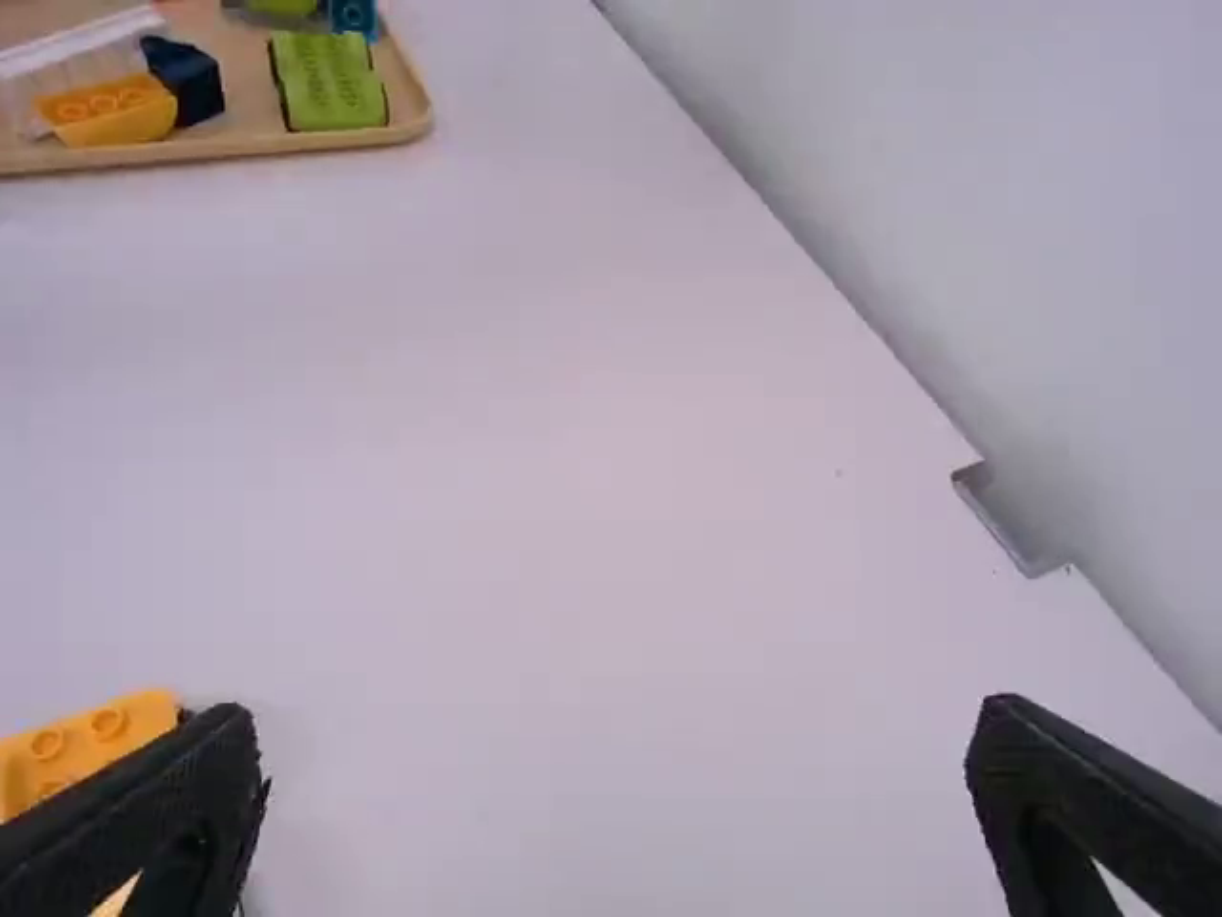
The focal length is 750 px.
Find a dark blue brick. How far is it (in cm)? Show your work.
Pixel: (186, 81)
Endpoints: (163, 83), (215, 60)
Apparent size = sqrt((215 - 163)^2 + (83 - 60)^2) = 57 px
Actual size ≈ 3.3 cm
Distance from the camera = focal length * actual size / apparent size = 750 * 3.3 / 57 = 43.4 cm
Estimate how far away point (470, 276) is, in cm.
41.2
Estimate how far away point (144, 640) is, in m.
0.27
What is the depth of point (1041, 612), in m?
0.35
